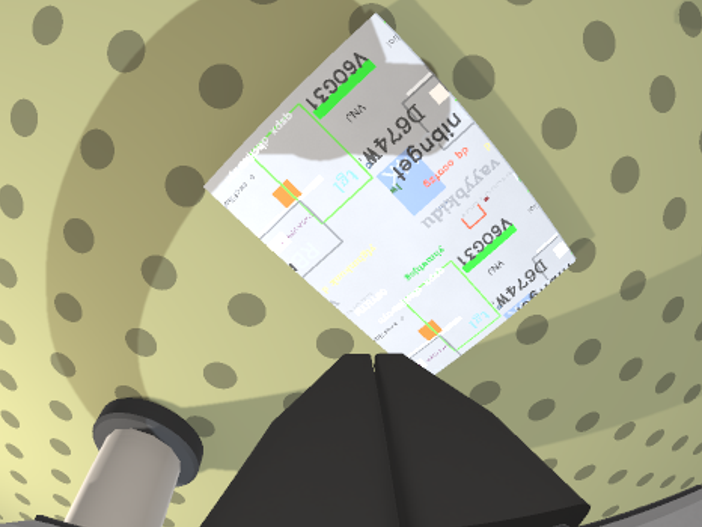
What depth would a depth sensor at the camera report for the spot at (482, 86) (mm)?
Answer: 205 millimeters.
Determine the additional camera distance of the spot at (253, 365) over the book near (393, 202). I need it in mm.
Answer: 62 millimeters.
What's the depth of the spot at (612, 440) in this frame (mm)?
Answer: 331 millimeters.
Please tell me the depth of the spot at (158, 158) as seen from the camera. I need it in mm.
Answer: 214 millimeters.
